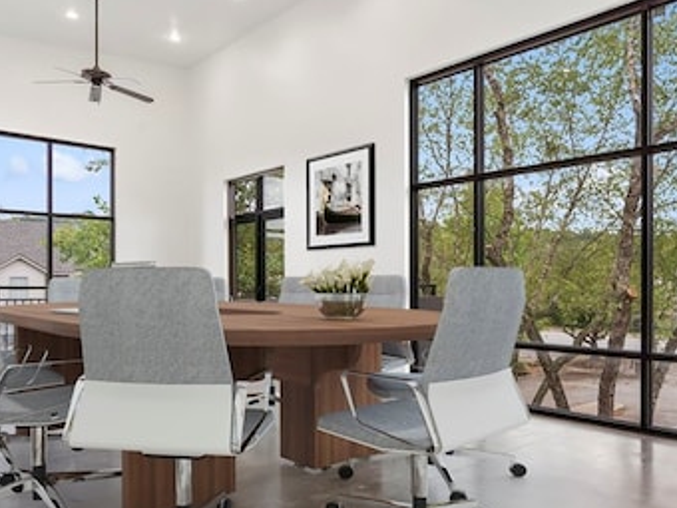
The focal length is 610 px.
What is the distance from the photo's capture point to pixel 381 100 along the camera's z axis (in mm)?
5710

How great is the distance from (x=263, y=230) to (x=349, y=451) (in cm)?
486

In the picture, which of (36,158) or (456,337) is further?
(36,158)

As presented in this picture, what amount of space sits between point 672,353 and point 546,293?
107cm

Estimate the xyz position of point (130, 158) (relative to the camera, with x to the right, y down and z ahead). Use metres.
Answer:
(-2.70, -1.25, 8.80)

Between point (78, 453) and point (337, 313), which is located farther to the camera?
point (78, 453)

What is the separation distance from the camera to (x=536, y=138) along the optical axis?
4519mm

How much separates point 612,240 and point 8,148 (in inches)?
283

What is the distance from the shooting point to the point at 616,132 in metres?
3.97

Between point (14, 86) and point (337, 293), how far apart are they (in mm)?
7070

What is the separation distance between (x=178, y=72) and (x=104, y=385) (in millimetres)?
8019

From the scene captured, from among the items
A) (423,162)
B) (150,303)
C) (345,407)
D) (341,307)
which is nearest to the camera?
(150,303)

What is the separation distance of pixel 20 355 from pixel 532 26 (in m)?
3.86

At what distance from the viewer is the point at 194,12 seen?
724 centimetres

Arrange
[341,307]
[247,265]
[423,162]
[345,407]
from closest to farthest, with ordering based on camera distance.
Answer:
[341,307] < [345,407] < [423,162] < [247,265]

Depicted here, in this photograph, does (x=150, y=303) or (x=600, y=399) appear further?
(x=600, y=399)

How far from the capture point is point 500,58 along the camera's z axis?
4736mm

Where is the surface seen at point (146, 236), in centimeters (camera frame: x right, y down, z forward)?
(-254, -22, 889)

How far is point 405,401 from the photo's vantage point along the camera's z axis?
2319mm

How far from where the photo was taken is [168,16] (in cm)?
737

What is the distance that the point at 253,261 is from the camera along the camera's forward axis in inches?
315

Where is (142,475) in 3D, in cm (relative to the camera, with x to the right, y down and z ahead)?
(-77, 90, 258)

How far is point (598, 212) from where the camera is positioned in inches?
161
